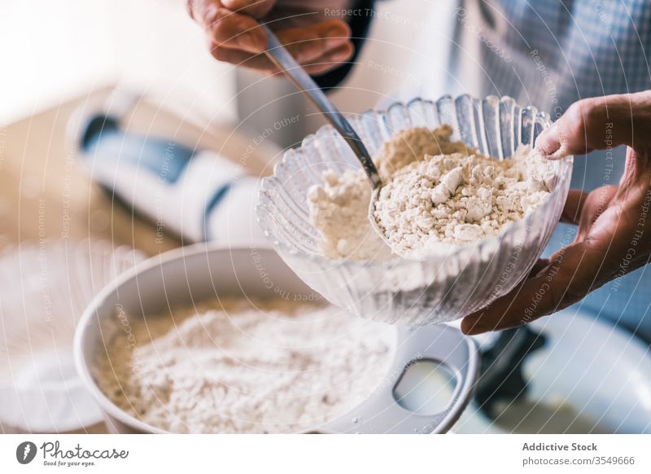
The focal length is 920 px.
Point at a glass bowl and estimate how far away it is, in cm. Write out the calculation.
Pixel: (433, 274)
Endpoints: (272, 242), (567, 188)
Size in the image = sqrt((567 - 272)^2 + (242 - 188)^2) = 300 px
True size ≈ 16.3 cm
Distance = focal length * true size / size in the image = 920 * 16.3 / 300 = 50.0 cm
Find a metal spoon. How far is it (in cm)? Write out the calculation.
Pixel: (329, 114)
Endpoints: (265, 24), (387, 244)
Size in the image = sqrt((387 - 265)^2 + (244 - 24)^2) = 252 px
True size ≈ 15.1 cm
Distance = focal length * true size / size in the image = 920 * 15.1 / 252 = 55.1 cm
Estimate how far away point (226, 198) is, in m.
0.683
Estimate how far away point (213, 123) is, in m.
0.704
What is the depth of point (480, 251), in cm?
45.8
